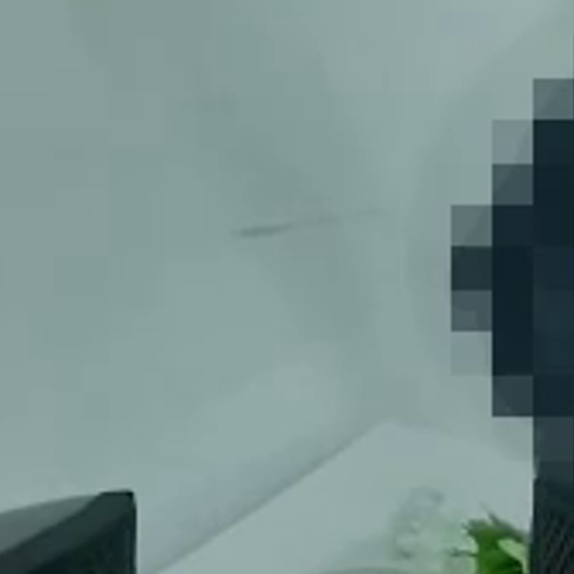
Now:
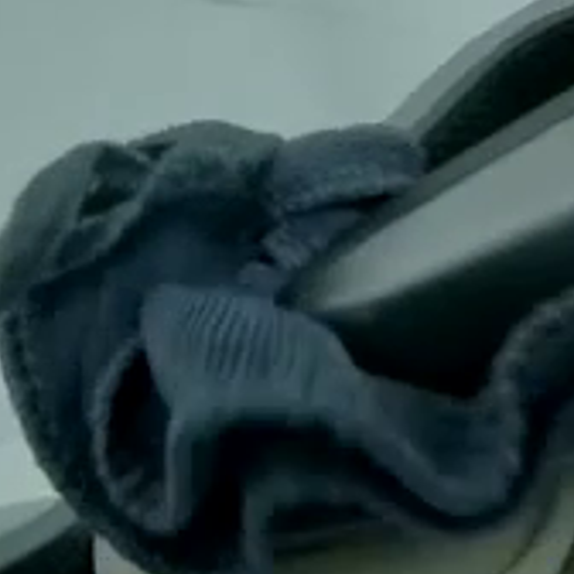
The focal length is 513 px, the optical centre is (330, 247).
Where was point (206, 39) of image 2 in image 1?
[239, 275]
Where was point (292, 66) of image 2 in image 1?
[306, 279]
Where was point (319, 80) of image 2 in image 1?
[329, 284]
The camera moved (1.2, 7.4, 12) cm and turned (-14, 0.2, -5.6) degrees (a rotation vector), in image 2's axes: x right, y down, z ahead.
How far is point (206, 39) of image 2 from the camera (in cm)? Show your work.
In image 1: (239, 275)
Lens distortion: too large to triangulate
Estimated depth ≈ 45.0 cm
